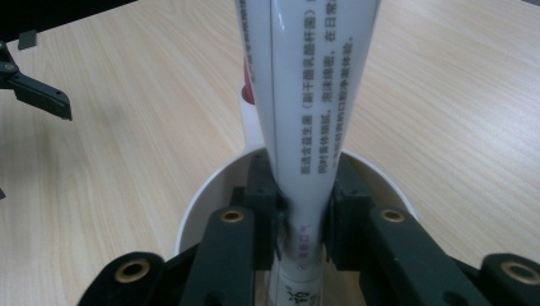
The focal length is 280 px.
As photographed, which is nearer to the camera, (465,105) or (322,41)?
(322,41)

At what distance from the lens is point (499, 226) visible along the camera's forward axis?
0.178 m

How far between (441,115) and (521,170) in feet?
0.224

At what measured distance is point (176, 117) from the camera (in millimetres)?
260

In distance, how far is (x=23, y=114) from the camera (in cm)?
28.0

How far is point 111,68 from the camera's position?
1.037 feet

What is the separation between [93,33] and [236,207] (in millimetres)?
409

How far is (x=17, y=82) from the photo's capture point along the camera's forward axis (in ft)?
0.658

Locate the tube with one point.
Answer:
(306, 96)

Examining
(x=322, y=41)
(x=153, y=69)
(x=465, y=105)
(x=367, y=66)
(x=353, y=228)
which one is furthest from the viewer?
(x=153, y=69)

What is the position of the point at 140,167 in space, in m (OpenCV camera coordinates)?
(-0.107, 0.012, 0.229)

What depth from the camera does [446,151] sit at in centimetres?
21.6

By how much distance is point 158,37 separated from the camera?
34.8 centimetres

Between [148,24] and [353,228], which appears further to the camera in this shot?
[148,24]

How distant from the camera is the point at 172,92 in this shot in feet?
0.929

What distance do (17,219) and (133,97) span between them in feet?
0.461

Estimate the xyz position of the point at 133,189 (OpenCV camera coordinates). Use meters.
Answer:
(-0.107, 0.029, 0.217)

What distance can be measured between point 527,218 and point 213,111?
250 millimetres
